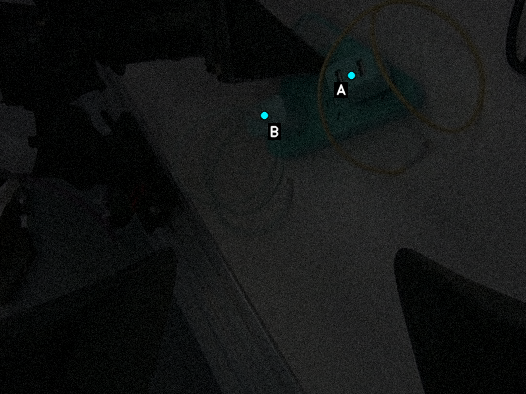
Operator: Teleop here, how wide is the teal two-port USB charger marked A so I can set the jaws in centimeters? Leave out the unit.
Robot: 4.1
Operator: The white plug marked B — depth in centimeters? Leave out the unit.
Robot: 35.0
